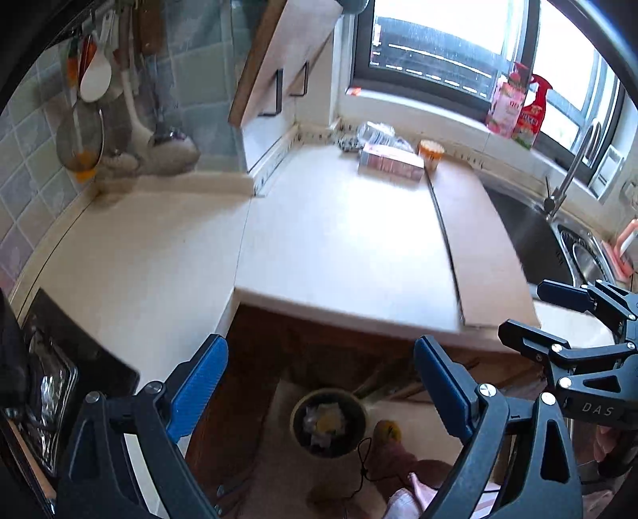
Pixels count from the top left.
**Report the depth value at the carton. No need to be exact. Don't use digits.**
Eighteen inches

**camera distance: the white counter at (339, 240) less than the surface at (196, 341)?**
No

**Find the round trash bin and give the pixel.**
(329, 423)

